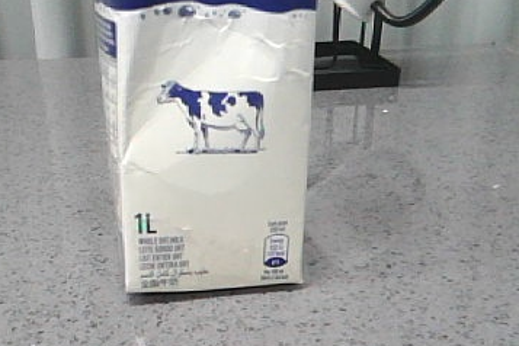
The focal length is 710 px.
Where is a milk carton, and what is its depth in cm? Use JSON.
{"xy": [208, 25], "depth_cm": 24.4}
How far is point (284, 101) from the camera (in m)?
0.255
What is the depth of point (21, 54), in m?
0.748
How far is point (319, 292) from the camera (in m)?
0.292
